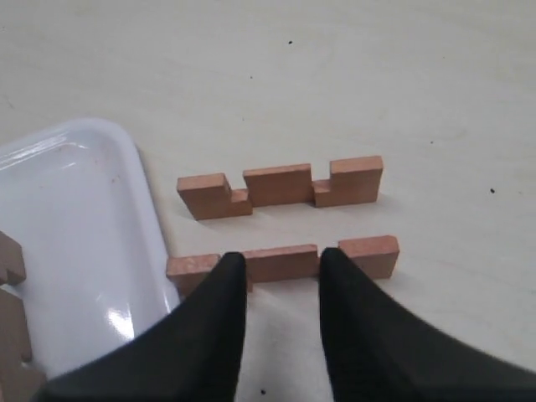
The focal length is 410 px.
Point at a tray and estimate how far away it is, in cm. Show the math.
Pixel: (77, 207)
Endpoints: (25, 259), (157, 221)
Size in pixels = √((157 - 25)² + (259 - 221)²) = 137 px
True size ≈ 5.8 cm
Distance = focal length · true size / size in pixels = 410 · 5.8 / 137 = 17.4 cm
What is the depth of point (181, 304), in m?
0.087
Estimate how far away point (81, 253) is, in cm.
17.0
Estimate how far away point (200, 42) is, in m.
0.235
